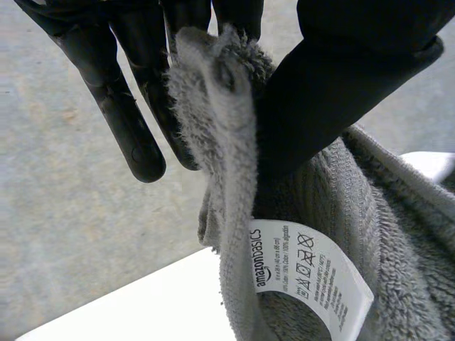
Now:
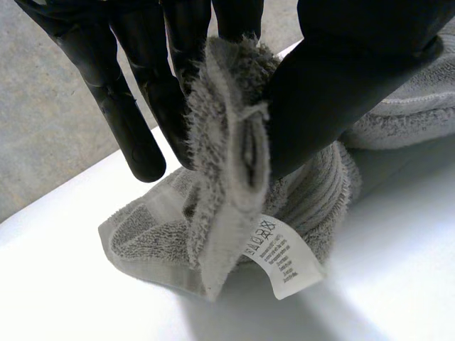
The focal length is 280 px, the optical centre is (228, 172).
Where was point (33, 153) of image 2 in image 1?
[67, 272]
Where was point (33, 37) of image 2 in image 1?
[98, 177]
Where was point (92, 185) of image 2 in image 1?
[113, 321]
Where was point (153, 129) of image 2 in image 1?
[180, 261]
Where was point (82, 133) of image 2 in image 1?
[115, 259]
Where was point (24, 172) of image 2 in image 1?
[53, 290]
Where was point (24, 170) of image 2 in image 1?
[53, 288]
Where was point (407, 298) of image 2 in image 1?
out of view
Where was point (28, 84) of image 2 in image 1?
[82, 213]
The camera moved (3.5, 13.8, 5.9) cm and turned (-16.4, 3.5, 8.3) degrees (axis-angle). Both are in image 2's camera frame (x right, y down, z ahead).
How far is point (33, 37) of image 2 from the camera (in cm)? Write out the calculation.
Same point in image 1: (98, 177)
Lens distortion: small
Without the rotation = (98, 177) rotated by (16.4, -3.5, -8.3) degrees = (69, 116)
Parallax in y = 116 − 37 = 79 px
Pixels from centre = 116 − 172 = -56 px
Depth = (focal length × move down − pixels from centre × move ahead) ÷ parallax = (280 × 13.8 − (-56) × 5.9) ÷ 79 = (3864 − (-330.4)) ÷ 79 = 4194.4 ÷ 79 = 53.1 cm
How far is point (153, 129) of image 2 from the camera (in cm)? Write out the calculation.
Same point in image 1: (180, 261)
Lens distortion: small
Without the rotation = (180, 261) rotated by (16.4, -3.5, -8.3) degrees = (172, 186)
Parallax in y = 186 − 129 = 57 px
Pixels from centre = 186 − 172 = 14 px
Depth = (focal length × move down − pixels from centre × move ahead) ÷ parallax = (280 × 13.8 − 14 × 5.9) ÷ 57 = (3864 − 82.6) ÷ 57 = 3781.4 ÷ 57 = 66.3 cm
